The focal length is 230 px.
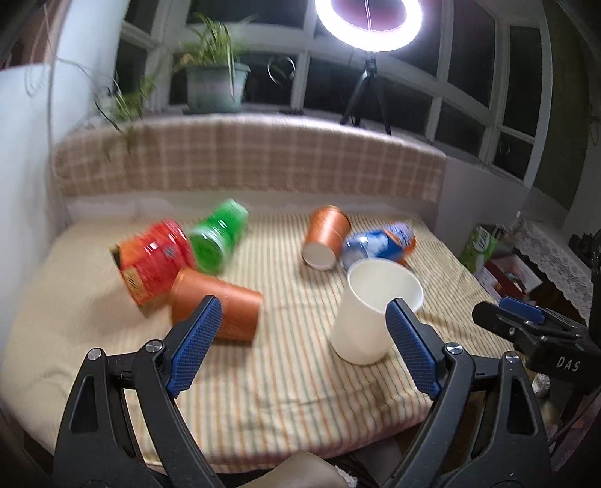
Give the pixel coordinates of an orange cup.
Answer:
[226, 305]

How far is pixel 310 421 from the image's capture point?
160 millimetres

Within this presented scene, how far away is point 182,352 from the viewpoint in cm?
6.8

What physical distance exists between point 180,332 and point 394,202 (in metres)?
0.543

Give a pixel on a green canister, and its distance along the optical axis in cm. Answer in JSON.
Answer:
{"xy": [218, 240], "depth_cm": 28.7}

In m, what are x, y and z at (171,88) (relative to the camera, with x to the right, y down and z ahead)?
(-0.640, -0.737, 0.833)

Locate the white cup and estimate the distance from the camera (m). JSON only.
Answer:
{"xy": [376, 312], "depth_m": 0.171}

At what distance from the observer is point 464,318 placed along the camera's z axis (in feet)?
0.918

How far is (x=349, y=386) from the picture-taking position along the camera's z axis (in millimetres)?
196

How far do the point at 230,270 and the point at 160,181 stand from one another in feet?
0.770

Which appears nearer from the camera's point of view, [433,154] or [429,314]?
[429,314]

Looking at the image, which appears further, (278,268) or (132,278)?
(278,268)

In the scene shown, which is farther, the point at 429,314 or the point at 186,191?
the point at 186,191

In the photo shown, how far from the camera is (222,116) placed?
368 mm

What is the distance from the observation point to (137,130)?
0.308 meters

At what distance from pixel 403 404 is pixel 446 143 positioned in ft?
5.632

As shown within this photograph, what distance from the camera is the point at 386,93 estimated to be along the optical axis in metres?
1.089

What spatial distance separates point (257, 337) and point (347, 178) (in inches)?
14.01

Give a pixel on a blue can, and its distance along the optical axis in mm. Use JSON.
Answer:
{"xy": [379, 244], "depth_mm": 322}

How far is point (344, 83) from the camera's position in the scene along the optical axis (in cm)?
101.9

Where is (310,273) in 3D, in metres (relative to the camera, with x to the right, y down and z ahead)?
(0.014, 0.053, 0.342)

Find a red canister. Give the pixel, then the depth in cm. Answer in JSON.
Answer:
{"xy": [154, 259], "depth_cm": 21.8}
